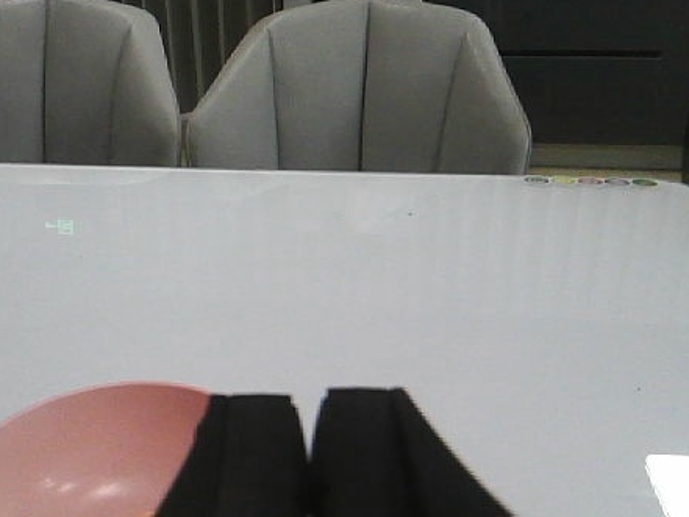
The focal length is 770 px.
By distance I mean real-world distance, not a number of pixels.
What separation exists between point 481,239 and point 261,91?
0.535 meters

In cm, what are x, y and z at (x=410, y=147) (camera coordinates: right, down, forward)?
(9.6, -16.3, 113.5)

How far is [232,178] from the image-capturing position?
2.827ft

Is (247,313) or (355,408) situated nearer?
(355,408)

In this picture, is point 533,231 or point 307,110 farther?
point 307,110

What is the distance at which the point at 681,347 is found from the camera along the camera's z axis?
1.783ft

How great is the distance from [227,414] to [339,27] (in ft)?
3.645

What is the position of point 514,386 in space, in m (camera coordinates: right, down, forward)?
(0.106, 0.080, 0.492)

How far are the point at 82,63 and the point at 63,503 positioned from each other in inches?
36.98

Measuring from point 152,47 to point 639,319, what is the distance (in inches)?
32.53

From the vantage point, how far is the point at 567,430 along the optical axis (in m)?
0.452

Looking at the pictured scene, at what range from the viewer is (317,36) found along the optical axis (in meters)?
1.145

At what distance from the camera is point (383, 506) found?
0.294ft

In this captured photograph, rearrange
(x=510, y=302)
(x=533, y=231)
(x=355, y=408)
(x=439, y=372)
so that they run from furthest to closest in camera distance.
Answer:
(x=533, y=231) → (x=510, y=302) → (x=439, y=372) → (x=355, y=408)

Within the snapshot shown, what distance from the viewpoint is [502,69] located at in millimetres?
1068

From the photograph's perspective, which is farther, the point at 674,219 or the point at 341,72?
the point at 341,72

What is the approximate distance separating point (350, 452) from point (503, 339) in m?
0.460

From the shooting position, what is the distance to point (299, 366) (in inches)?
19.90

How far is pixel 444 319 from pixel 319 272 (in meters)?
0.120

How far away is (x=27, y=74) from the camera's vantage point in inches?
46.22

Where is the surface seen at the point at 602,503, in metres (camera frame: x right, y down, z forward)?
(0.127, 0.122, 0.398)

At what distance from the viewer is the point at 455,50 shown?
3.607 ft

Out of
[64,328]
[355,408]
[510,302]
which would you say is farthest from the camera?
[510,302]
